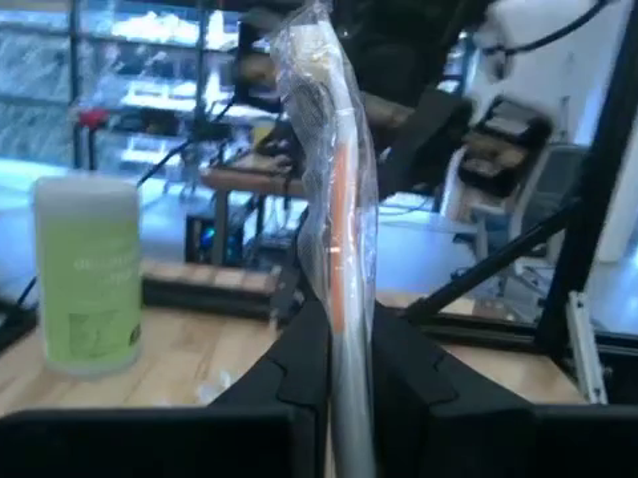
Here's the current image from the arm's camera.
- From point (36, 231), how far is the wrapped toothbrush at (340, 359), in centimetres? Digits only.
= 45.0
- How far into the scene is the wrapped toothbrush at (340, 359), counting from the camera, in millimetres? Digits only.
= 88
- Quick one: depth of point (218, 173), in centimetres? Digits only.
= 193.4
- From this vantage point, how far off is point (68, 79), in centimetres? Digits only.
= 426.4
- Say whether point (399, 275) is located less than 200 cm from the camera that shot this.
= No
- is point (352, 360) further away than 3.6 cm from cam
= Yes
